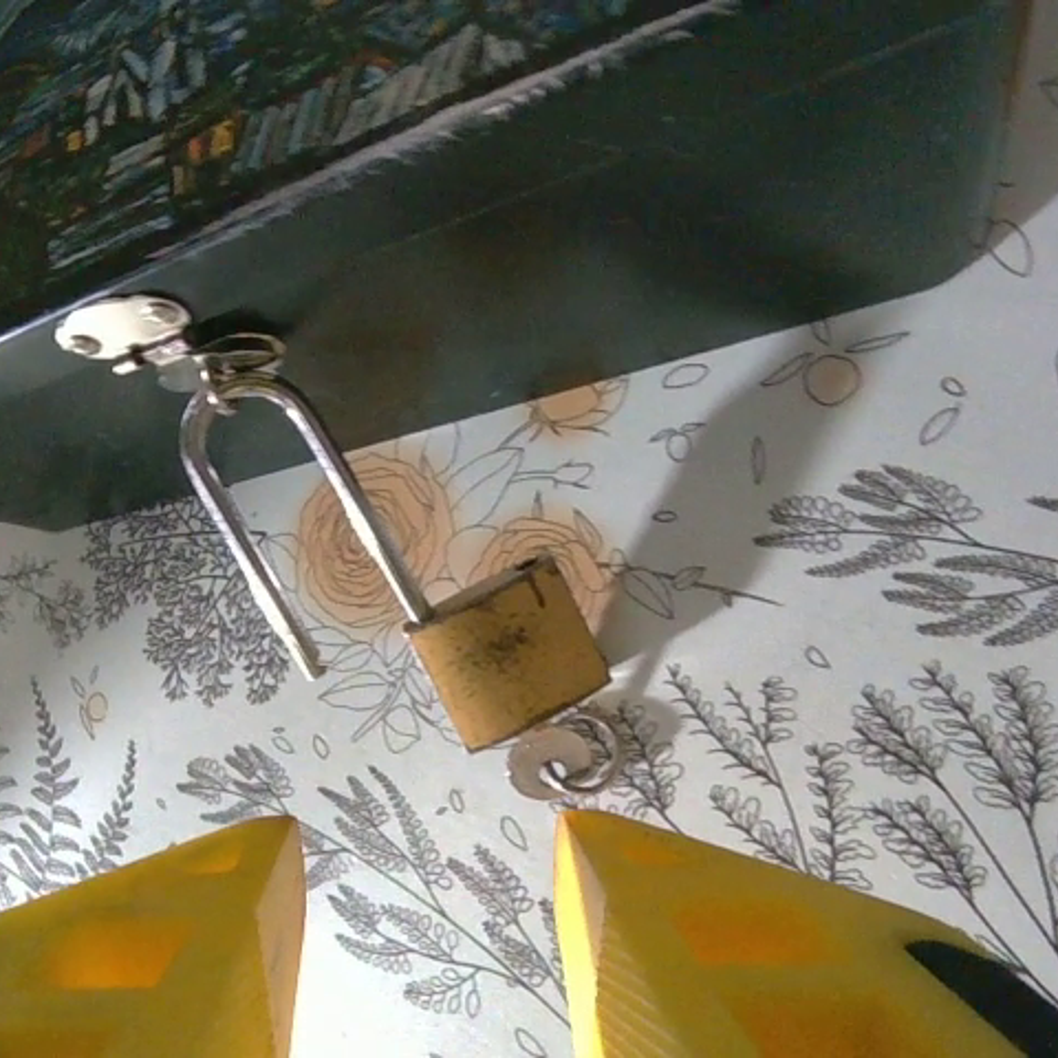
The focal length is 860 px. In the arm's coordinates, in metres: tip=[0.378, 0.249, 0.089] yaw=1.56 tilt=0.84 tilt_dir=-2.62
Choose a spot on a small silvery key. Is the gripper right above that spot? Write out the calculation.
Small silvery key: at (563, 761)
Spot straight below the gripper: (624, 812)
Offset right in the image ≈ -0.011 m
Offset up in the image ≈ 0.009 m
Image right, in the arm's axes = (cos(yaw), sin(yaw)) = (cos(1.56), sin(1.56)) = (0.011, 1.000)
Image up, in the arm's axes = (-sin(yaw), cos(yaw)) = (-1.000, 0.011)
Move = offset right · image right + offset up · image up = -0.011 · (0.011, 1.000) + 0.009 · (-1.000, 0.011) = (-0.009, -0.011) m
New position = tip + move = (0.378, 0.249) + (-0.009, -0.011) = (0.369, 0.238) m
Distance to move = √((-0.009)² + (-0.011)²) = 0.014 m
Lined up (within 0.02 m)? 0.014 < 0.02, so yes
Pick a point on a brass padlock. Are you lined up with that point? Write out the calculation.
Brass padlock: at (508, 655)
Spot straight below the gripper: (624, 812)
Offset right in the image ≈ -0.011 m
Offset up in the image ≈ 0.027 m
Image right, in the arm's axes = (cos(yaw), sin(yaw)) = (cos(1.56), sin(1.56)) = (0.011, 1.000)
Image up, in the arm's axes = (-sin(yaw), cos(yaw)) = (-1.000, 0.011)
Move = offset right · image right + offset up · image up = -0.011 · (0.011, 1.000) + 0.027 · (-1.000, 0.011) = (-0.027, -0.011) m
New position = tip + move = (0.378, 0.249) + (-0.027, -0.011) = (0.351, 0.238) m
Distance to move = √((-0.027)² + (-0.011)²) = 0.029 m
Lined up (within 0.02 m)? 0.029 ≥ 0.02, so no
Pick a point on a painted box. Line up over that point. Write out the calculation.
Painted box: at (148, 133)
Spot straight below the gripper: (624, 812)
Offset right in the image ≈ -0.035 m
Offset up in the image ≈ 0.096 m
Image right, in the arm's axes = (cos(yaw), sin(yaw)) = (cos(1.56), sin(1.56)) = (0.011, 1.000)
Image up, in the arm's axes = (-sin(yaw), cos(yaw)) = (-1.000, 0.011)
Move = offset right · image right + offset up · image up = -0.035 · (0.011, 1.000) + 0.096 · (-1.000, 0.011) = (-0.096, -0.034) m
New position = tip + move = (0.378, 0.249) + (-0.096, -0.034) = (0.282, 0.215) m
Distance to move = √((-0.096)² + (-0.034)²) = 0.102 m
Lined up already (within 0.02 m)? 0.102 ≥ 0.02, so no
